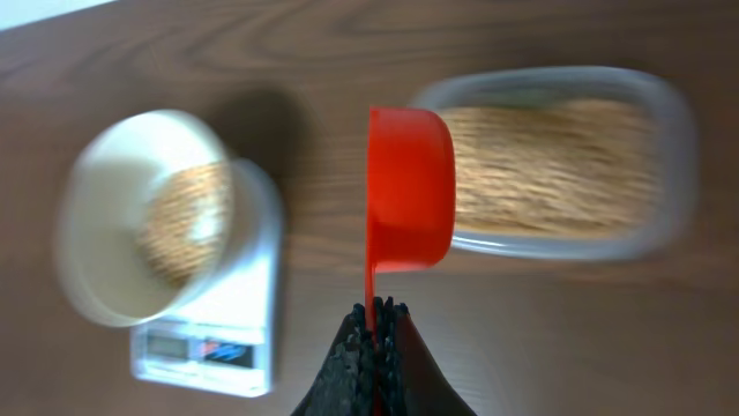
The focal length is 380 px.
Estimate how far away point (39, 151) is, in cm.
51.0
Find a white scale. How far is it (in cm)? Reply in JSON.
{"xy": [201, 348], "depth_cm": 35.5}
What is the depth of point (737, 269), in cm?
25.0
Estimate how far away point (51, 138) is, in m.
0.508
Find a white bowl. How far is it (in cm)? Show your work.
Pixel: (159, 143)
Edges: (142, 114), (142, 321)
Size in the image = 321 − 114 = 207 px
Physical size ≈ 16.5 cm
Depth = focal length × physical size / size in the image = 380 × 16.5 / 207 = 30.3 cm
